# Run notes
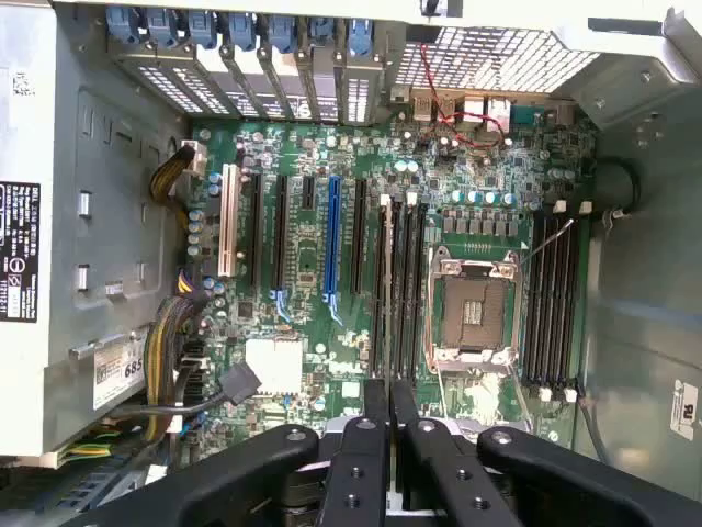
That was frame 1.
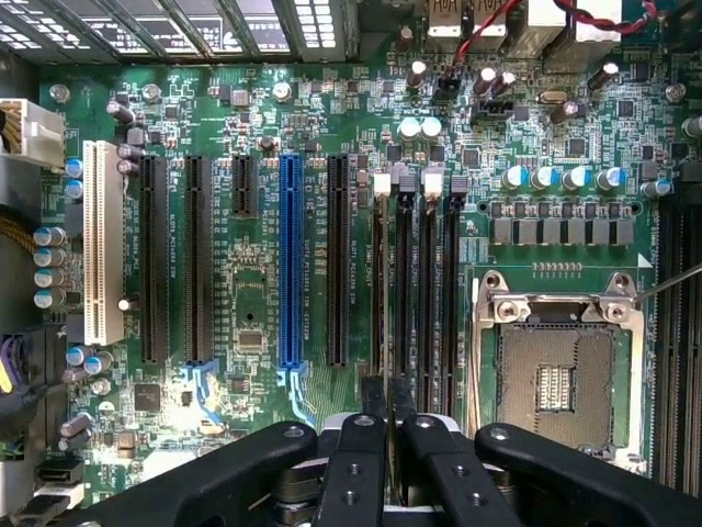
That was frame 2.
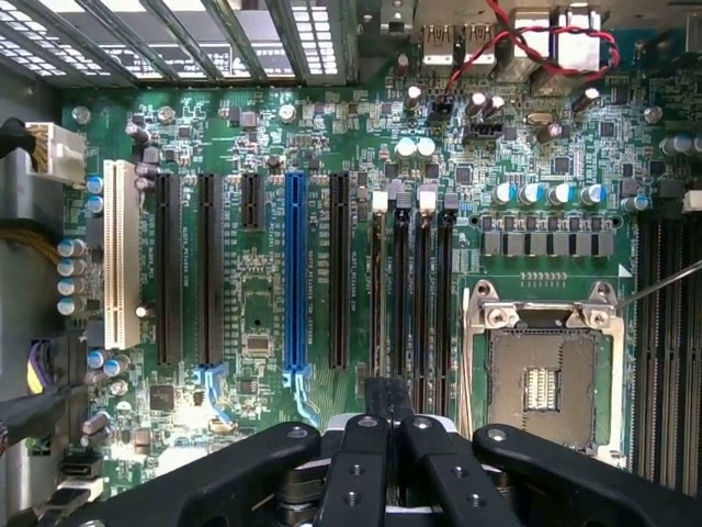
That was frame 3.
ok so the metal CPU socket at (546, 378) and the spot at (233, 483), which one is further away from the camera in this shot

the metal CPU socket at (546, 378)

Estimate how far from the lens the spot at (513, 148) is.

roughly 20.0 cm

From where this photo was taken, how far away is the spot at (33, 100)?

roughly 19.5 cm

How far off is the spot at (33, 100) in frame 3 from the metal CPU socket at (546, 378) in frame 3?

roughly 27.0 cm

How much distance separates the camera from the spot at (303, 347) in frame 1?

roughly 34.5 cm

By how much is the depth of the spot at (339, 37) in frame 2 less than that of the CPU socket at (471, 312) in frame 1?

17.8 cm

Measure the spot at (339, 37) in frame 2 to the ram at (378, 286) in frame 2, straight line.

roughly 10.1 cm

